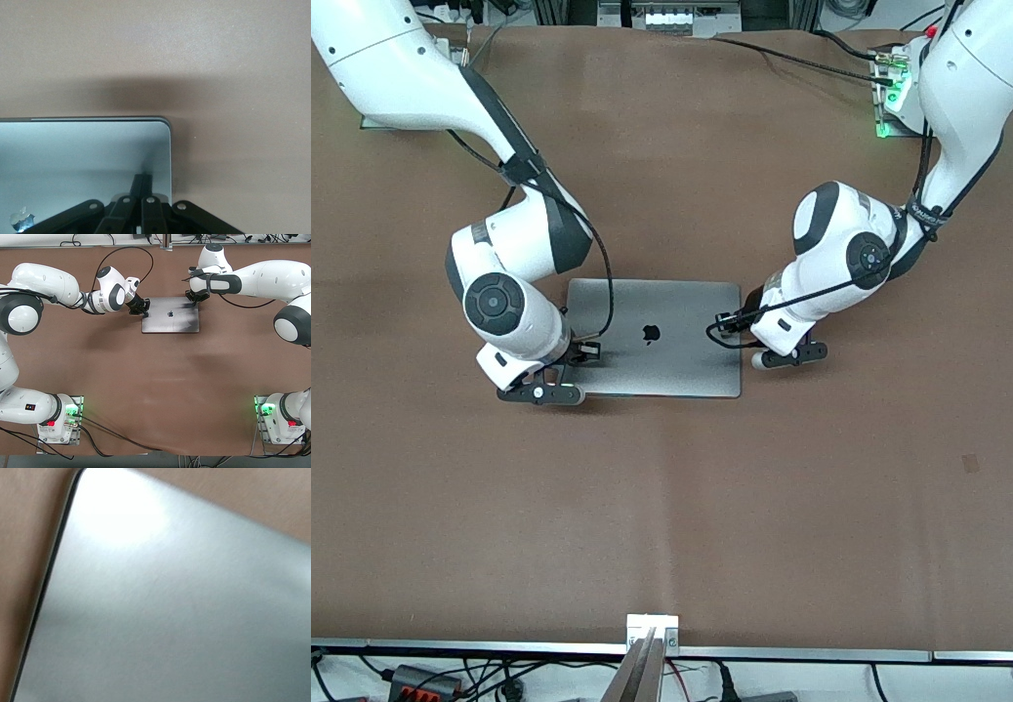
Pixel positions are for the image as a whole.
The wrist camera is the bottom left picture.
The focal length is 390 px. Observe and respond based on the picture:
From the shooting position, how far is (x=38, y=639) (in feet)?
0.474

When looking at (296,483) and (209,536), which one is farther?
(296,483)

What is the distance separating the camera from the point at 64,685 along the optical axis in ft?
0.508

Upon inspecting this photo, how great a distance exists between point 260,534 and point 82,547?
3.40 inches

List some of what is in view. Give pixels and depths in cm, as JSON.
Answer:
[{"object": "laptop", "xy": [205, 634], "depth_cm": 18.7}]

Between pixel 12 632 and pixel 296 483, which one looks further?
pixel 296 483

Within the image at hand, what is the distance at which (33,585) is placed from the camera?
14.5cm

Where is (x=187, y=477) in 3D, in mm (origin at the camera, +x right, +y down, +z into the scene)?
(13, -45, 170)

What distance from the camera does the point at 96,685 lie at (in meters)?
0.163

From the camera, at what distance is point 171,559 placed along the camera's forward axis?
168 mm

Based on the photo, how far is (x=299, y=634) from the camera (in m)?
0.219

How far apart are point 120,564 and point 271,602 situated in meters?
0.087

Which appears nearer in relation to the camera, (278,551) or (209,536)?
(209,536)

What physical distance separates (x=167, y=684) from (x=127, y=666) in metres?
0.025

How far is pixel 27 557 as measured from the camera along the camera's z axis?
14.2cm

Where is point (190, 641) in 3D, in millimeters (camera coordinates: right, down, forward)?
(16, 26, 183)

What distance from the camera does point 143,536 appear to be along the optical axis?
0.158 m

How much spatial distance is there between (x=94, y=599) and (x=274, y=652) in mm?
109
